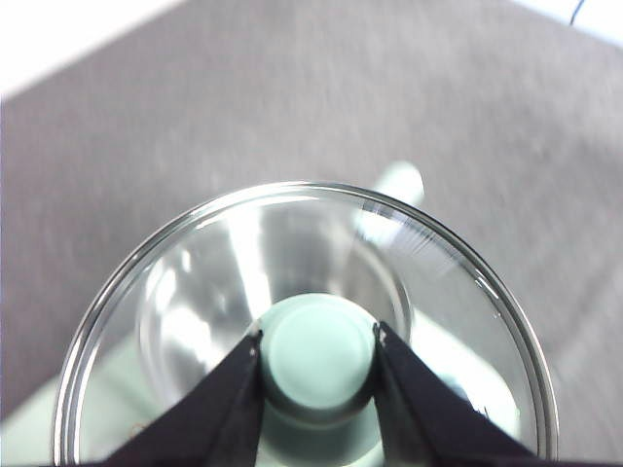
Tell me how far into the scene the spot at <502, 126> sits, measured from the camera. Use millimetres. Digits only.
531
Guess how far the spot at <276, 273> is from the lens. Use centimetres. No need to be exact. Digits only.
19
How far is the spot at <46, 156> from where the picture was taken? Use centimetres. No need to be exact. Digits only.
48
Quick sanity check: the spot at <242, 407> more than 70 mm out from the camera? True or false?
true
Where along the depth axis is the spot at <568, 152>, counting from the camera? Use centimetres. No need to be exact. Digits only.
51
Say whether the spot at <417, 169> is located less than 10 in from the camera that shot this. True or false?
false
